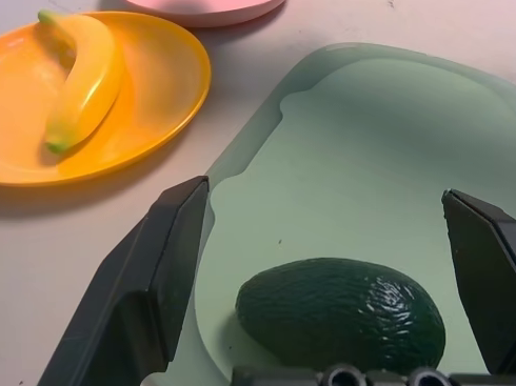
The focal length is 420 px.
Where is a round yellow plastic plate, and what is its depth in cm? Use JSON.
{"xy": [10, 80], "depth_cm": 34.0}
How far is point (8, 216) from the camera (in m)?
0.268
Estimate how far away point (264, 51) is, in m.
0.390
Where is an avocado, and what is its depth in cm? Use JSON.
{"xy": [320, 313], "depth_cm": 16.5}
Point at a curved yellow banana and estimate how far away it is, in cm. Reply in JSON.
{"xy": [94, 82], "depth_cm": 30.6}
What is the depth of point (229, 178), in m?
0.290
